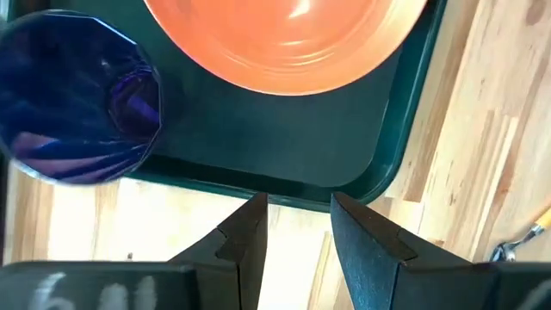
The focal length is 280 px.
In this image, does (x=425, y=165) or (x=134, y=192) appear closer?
(x=134, y=192)

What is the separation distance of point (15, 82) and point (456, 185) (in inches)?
15.16

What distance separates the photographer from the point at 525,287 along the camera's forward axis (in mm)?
36

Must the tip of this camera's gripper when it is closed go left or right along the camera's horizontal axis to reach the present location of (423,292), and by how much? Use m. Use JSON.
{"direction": "right", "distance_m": 0.017}

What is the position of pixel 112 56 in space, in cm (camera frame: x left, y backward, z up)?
(11.3, -18.9, 6.9)

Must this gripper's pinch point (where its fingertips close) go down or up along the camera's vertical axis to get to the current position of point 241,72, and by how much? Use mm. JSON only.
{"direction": "up", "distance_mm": 90}

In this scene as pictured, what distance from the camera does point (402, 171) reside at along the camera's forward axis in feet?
0.98

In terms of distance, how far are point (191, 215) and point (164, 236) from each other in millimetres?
34

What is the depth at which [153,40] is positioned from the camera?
9.68 inches

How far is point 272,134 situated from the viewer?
10.74 inches

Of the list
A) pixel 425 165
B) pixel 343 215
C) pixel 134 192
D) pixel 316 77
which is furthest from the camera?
pixel 425 165

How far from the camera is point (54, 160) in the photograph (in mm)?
158

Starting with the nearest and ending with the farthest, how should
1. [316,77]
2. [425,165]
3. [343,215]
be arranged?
[343,215]
[316,77]
[425,165]

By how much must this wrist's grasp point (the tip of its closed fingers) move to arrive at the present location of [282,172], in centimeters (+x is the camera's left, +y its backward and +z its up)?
(0.5, -17.0, 0.4)

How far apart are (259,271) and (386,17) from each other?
253 millimetres

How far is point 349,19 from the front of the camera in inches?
10.22

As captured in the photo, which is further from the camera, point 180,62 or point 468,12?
point 468,12

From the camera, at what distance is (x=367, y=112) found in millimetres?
281

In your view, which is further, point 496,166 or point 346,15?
point 496,166

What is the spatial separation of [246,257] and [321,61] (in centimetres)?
22.5

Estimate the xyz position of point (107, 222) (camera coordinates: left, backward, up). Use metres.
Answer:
(0.165, -0.268, -0.063)

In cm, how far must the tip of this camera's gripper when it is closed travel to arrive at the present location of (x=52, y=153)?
15.3

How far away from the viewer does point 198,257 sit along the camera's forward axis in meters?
0.06

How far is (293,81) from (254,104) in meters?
0.05

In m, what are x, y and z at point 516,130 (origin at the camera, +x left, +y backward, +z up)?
(-0.268, -0.308, 0.030)

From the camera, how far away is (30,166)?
5.68 inches

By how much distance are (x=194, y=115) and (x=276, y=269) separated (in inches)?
7.16
